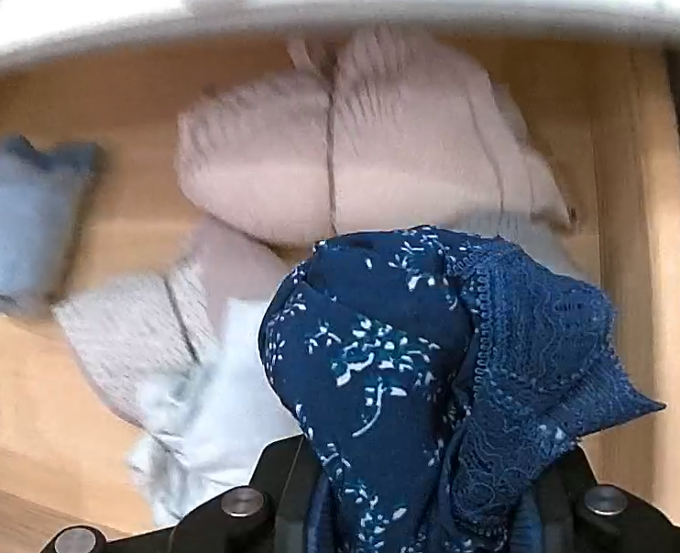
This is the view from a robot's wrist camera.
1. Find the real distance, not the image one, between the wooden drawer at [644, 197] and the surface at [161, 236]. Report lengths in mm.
217 millimeters.
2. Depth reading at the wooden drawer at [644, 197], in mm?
153 millimeters.
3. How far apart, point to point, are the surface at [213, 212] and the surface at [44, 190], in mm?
98 millimeters.
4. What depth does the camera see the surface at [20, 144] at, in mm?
262 millimeters.
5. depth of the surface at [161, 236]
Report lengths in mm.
269 millimeters.
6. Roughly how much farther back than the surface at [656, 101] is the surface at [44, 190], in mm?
90 millimeters.
